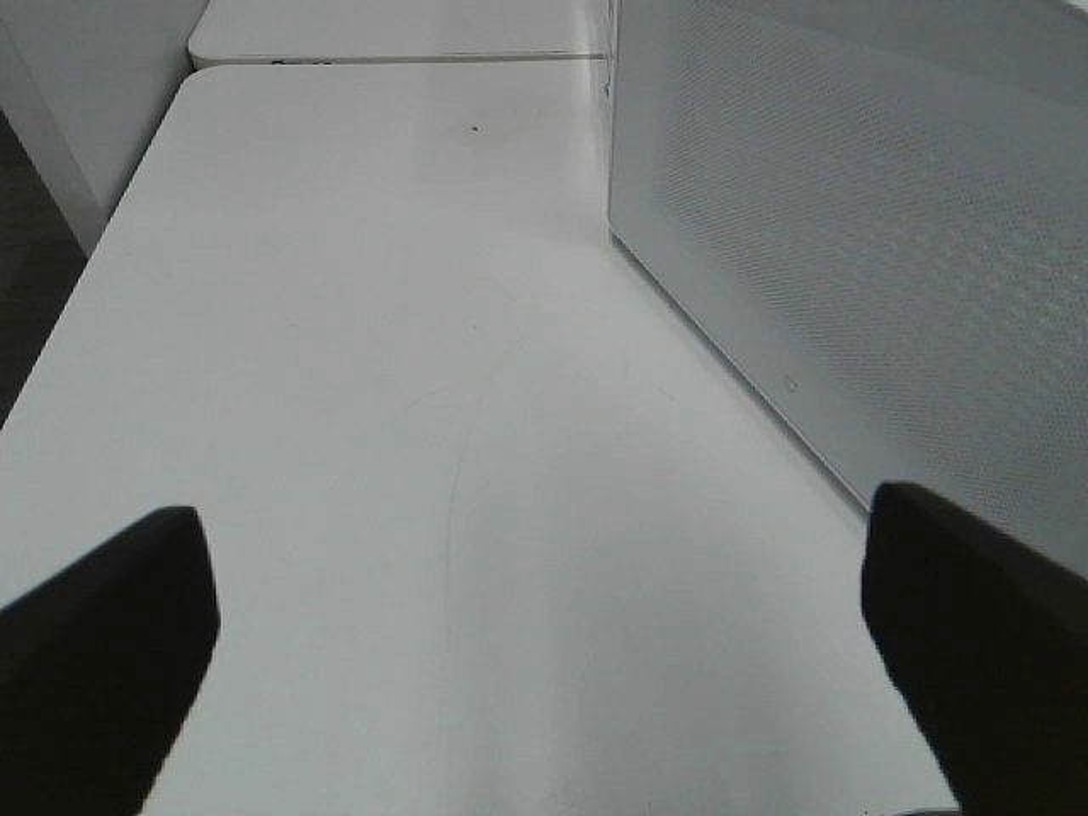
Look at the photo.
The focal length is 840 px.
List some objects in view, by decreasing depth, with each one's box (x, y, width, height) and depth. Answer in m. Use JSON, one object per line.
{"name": "gray partition panel", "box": [0, 0, 207, 255], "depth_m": 0.562}
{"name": "gray partition panel", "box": [610, 0, 478, 573], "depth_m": 0.333}

